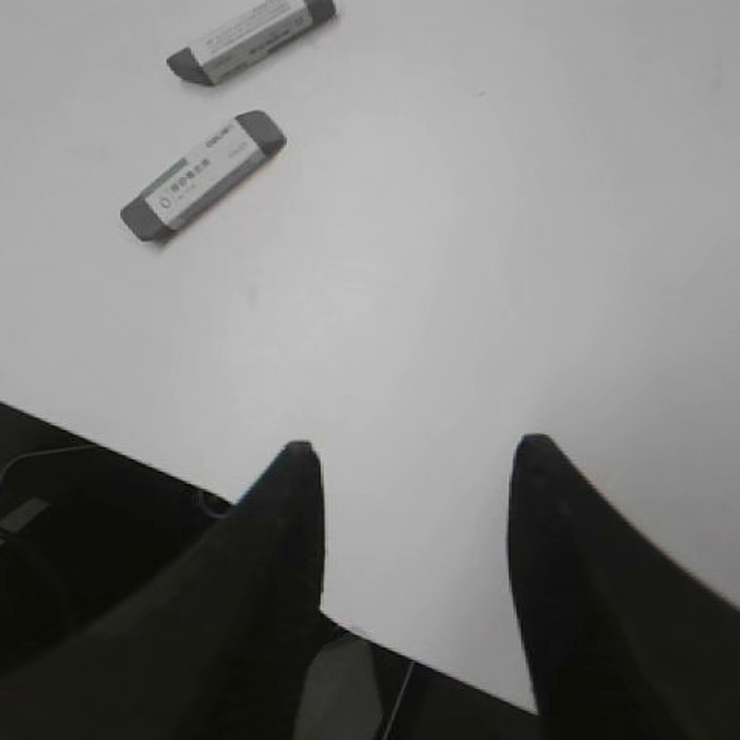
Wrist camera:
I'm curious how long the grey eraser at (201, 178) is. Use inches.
Roughly 2.5 inches at its longest.

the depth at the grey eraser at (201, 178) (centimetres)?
It's about 26.8 centimetres away.

